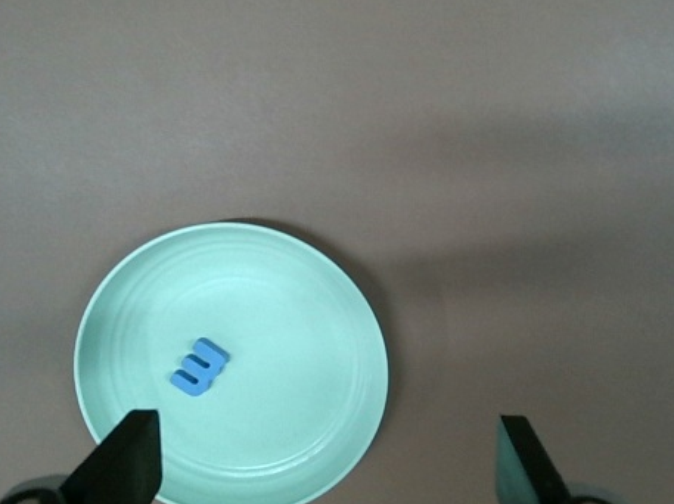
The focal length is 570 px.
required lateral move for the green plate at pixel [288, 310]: left
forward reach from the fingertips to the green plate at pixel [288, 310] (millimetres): 215
